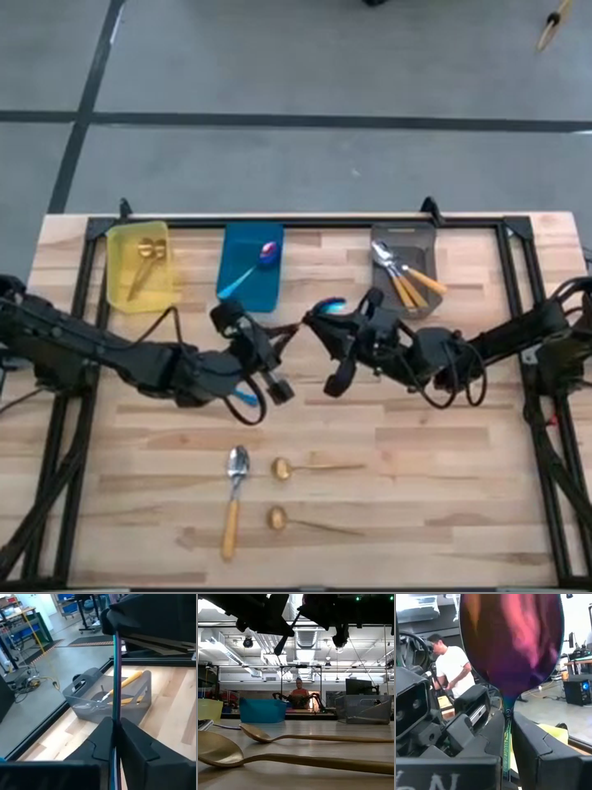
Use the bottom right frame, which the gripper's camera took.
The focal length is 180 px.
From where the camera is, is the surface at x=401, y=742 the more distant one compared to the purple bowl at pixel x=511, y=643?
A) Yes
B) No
A)
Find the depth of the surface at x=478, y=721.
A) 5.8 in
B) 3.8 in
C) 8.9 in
C)
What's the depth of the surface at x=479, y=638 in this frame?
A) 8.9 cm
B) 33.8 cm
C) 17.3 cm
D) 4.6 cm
A)
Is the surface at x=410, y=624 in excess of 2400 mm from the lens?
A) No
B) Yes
B)
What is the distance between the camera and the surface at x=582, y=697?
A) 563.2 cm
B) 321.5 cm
B)
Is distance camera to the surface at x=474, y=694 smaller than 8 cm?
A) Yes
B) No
B)
